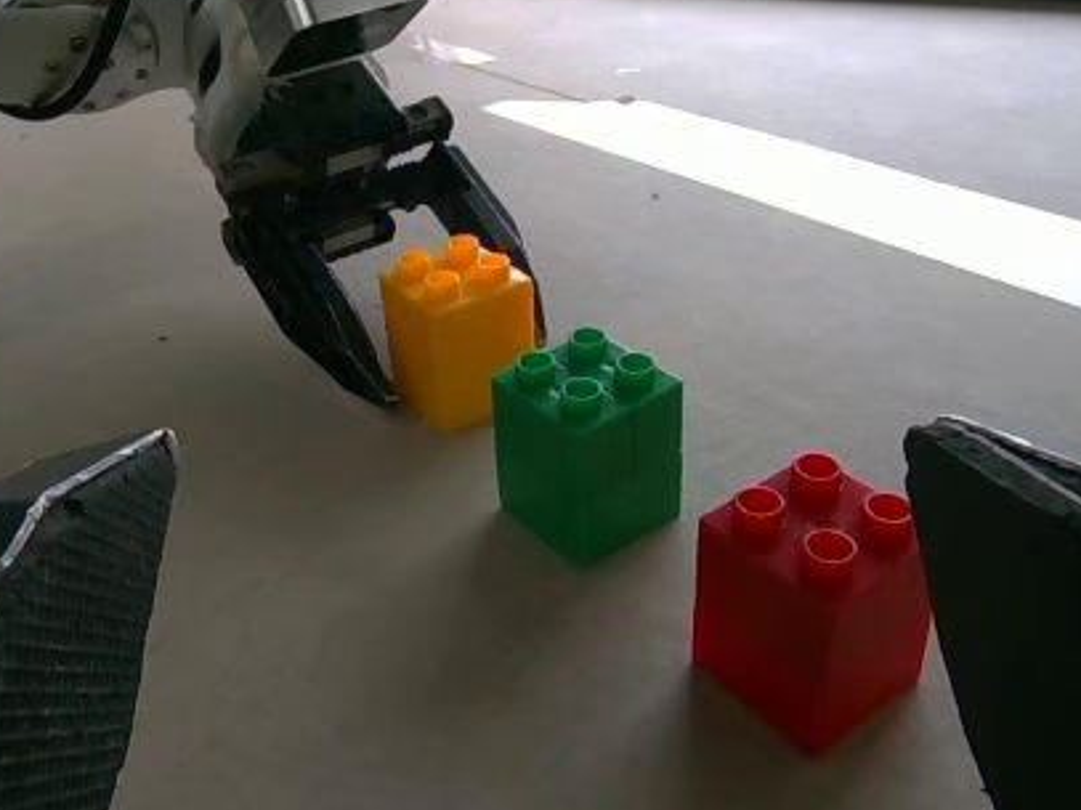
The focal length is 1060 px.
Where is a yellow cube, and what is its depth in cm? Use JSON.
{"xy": [455, 304], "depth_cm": 26.7}
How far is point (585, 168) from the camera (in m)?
0.435
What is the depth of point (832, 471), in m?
0.194
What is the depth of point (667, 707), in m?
0.201
